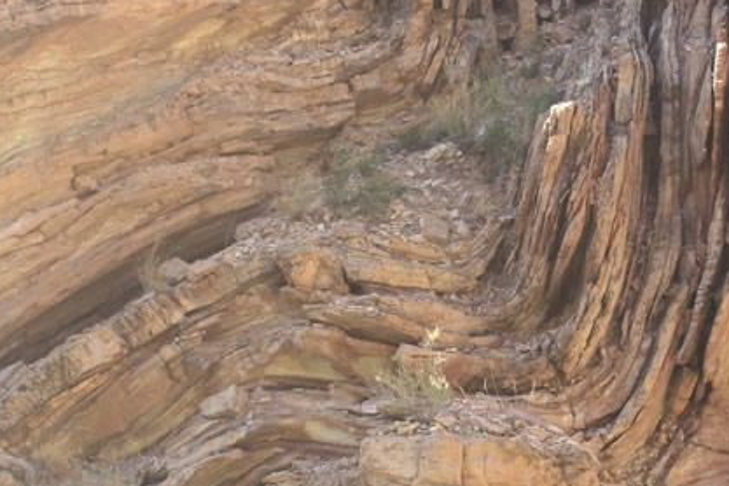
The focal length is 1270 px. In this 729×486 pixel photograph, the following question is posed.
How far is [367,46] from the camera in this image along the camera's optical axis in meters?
14.6

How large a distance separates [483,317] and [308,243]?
6.14 feet

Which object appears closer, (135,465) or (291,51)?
(135,465)

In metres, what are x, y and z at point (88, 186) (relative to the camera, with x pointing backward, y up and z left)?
(-12.92, 0.56, 2.75)

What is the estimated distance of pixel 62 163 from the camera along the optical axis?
12.9 metres

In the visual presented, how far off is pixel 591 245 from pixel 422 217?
185 centimetres

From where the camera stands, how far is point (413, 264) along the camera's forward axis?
12480mm

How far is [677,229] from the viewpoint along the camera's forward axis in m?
12.1

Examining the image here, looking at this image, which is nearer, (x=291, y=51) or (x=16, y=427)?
(x=16, y=427)

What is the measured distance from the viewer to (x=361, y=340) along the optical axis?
1212 centimetres

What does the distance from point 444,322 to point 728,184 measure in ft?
10.0

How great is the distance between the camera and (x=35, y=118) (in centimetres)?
1298

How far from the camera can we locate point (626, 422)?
11.4 metres

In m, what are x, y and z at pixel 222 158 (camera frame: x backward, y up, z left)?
(-13.50, 0.88, 1.48)

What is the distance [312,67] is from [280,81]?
16.9 inches

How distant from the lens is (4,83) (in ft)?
42.4

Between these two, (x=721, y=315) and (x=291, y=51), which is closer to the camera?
(x=721, y=315)

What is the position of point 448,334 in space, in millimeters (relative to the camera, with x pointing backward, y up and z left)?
(-11979, -872, -799)

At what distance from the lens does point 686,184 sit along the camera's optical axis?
40.6ft

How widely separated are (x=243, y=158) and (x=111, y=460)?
355cm

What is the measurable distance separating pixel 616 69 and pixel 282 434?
513cm
